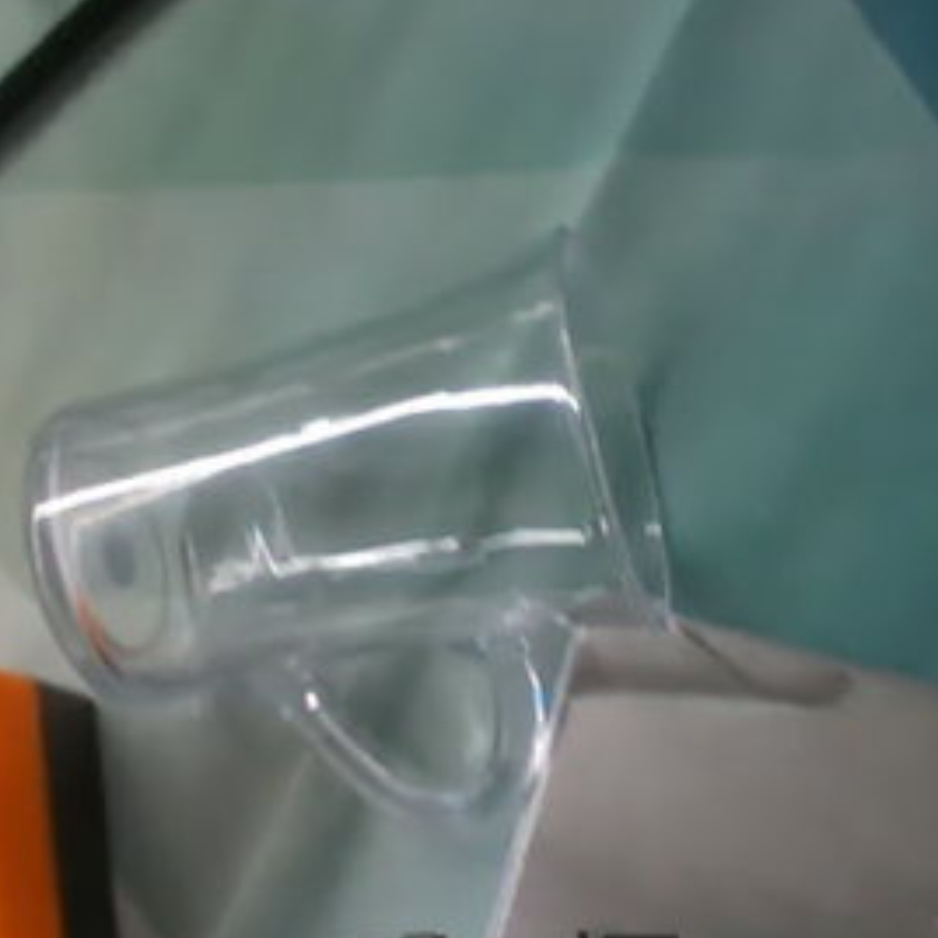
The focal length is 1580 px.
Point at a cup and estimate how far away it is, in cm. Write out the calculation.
Location: (372, 498)
Edges: (86, 677), (653, 477)
Size in pixels = sqrt((653 - 86)^2 + (677 - 477)^2) = 601 px
Real size ≈ 14.3 cm
Depth = focal length * real size / size in pixels = 1580 * 14.3 / 601 = 37.6 cm
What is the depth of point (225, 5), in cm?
44.5
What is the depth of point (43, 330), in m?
0.431
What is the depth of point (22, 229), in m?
0.439
